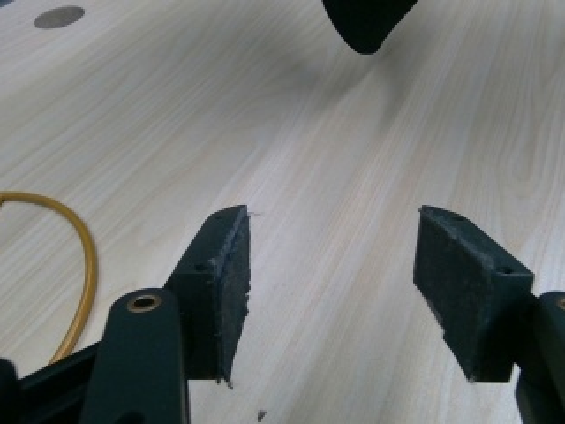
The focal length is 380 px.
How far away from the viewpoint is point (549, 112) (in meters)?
0.253

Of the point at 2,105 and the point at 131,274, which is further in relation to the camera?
the point at 2,105

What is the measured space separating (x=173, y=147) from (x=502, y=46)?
27.5cm

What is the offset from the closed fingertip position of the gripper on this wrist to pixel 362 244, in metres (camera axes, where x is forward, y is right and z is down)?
(0.088, 0.028, 0.010)

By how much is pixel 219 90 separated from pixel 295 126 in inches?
2.91

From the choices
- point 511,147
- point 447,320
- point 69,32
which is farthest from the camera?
point 69,32

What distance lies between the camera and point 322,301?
0.603 feet

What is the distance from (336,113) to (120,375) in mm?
241

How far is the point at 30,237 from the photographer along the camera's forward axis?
0.734 feet

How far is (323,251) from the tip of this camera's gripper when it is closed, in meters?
0.089

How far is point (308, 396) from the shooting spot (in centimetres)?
15.9

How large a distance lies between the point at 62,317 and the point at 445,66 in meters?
0.306

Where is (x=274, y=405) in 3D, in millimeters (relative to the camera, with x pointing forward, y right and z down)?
(158, -3, 80)

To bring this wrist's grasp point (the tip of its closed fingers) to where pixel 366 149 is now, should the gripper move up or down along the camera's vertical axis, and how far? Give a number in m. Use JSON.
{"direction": "up", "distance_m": 0.048}

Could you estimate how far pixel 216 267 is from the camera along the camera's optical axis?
75 millimetres

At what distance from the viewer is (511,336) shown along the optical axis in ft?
0.237

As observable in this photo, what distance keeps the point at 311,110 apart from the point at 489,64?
149 mm

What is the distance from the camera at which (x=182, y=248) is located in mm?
210

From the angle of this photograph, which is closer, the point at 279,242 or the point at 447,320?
the point at 447,320

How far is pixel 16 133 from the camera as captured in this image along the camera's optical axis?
28.4 centimetres

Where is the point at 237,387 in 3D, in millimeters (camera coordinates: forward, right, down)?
(163, -19, 75)

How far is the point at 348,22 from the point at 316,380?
0.203 meters

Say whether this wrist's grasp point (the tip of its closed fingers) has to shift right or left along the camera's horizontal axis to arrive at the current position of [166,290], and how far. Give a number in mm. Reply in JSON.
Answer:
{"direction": "left", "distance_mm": 37}

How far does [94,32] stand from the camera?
37.2 cm

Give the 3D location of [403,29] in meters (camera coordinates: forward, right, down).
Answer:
(0.334, 0.107, -0.162)

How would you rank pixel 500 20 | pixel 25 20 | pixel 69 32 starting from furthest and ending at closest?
pixel 25 20
pixel 69 32
pixel 500 20

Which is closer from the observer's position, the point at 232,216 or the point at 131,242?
the point at 232,216
